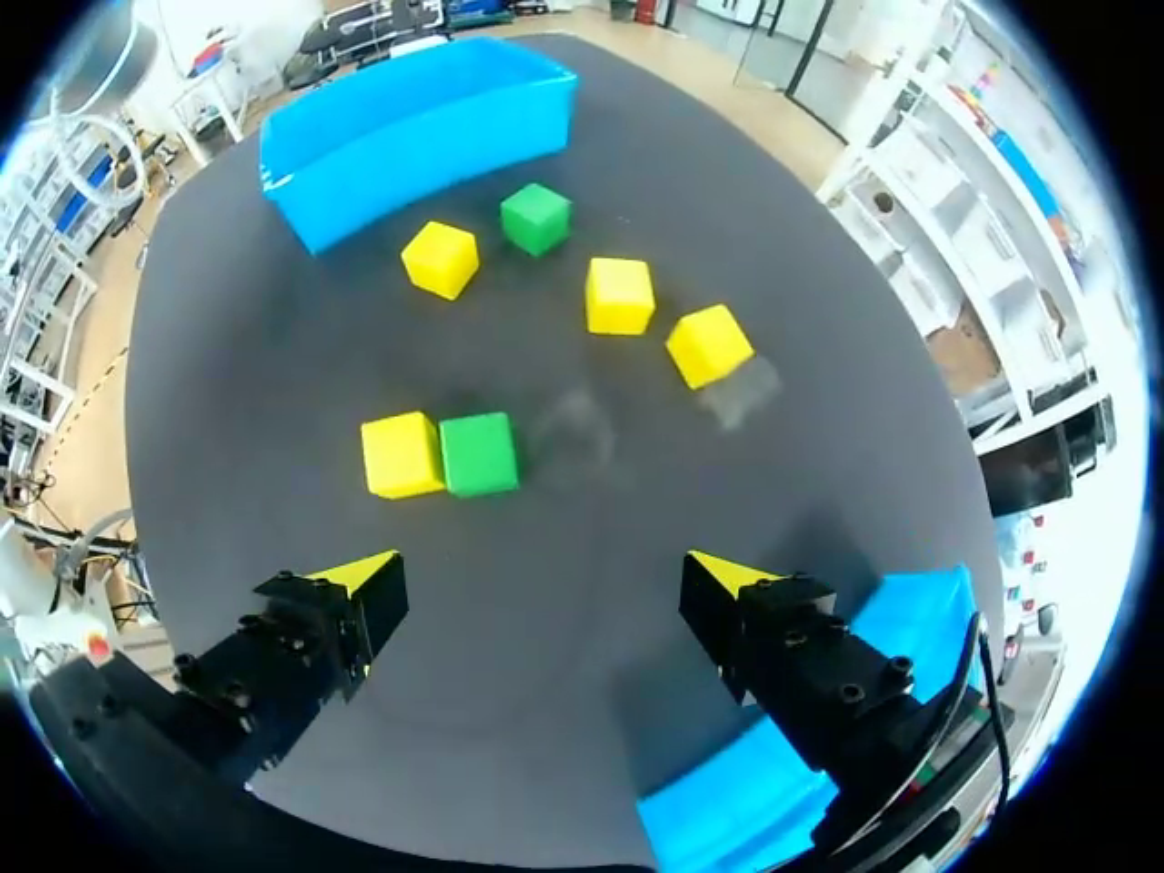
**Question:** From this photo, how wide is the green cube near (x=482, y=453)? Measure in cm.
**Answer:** 3.0

